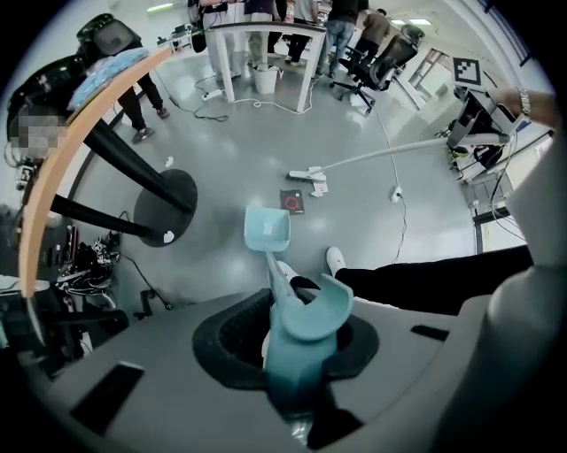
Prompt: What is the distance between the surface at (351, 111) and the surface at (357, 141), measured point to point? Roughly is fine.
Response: 22 in.

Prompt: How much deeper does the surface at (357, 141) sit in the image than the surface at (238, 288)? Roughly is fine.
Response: 14 in.

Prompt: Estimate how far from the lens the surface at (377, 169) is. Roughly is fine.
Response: 41 in.

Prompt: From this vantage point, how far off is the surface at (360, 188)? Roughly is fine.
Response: 38 in.

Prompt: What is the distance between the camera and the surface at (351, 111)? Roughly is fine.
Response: 48 in.

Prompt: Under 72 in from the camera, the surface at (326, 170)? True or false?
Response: True.

